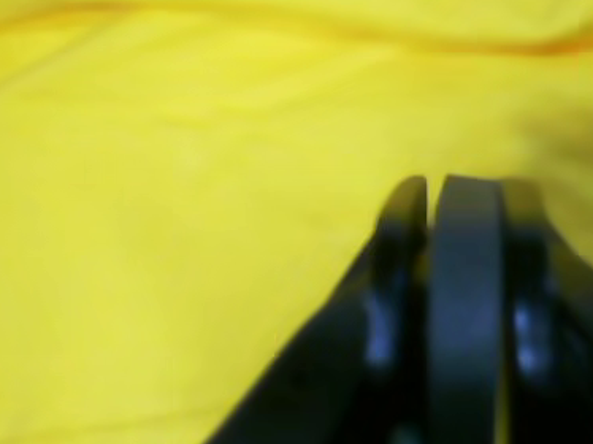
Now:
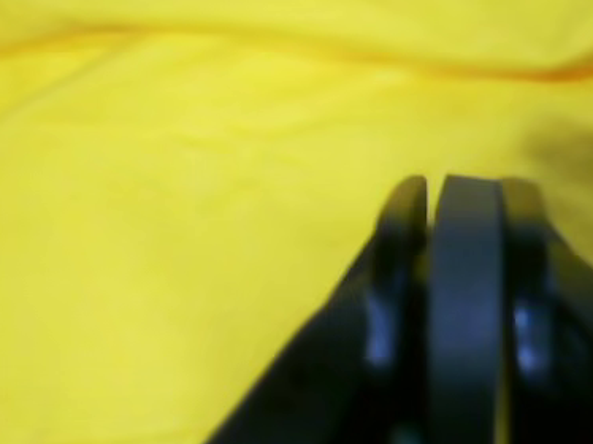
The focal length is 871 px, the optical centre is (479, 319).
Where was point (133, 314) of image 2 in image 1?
[119, 296]
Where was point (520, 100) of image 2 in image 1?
[510, 76]
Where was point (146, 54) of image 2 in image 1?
[131, 32]
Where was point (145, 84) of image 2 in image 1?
[129, 62]
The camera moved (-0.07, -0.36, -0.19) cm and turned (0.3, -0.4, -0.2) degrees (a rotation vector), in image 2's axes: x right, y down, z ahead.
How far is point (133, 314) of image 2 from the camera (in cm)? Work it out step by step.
Same point in image 1: (119, 296)
Lens distortion: small
Corrected for the turn = (119, 296) rotated by (-0.3, 0.4, 0.2) degrees = (126, 299)
Disparity in y = 299 − 314 = -15 px
Pixels from centre = 299 − 319 = -20 px
Depth = (focal length × move down − pixels from centre × move ahead) / disparity = (871 × (-0.36) − (-20) × (-0.19)) / (-15) = (-313.56 − 3.8) / (-15) = -317.36 / (-15) = 21.2 cm
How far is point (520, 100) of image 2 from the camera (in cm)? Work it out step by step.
Same point in image 1: (510, 76)
Lens distortion: small
Corrected for the turn = (510, 76) rotated by (-0.3, 0.4, 0.2) degrees = (517, 81)
Disparity in y = 81 − 100 = -19 px
Pixels from centre = 81 − 319 = -238 px
Depth = (focal length × move down − pixels from centre × move ahead) / disparity = (871 × (-0.36) − (-238) × (-0.19)) / (-19) = (-313.56 − 45.22) / (-19) = -358.78 / (-19) = 18.9 cm
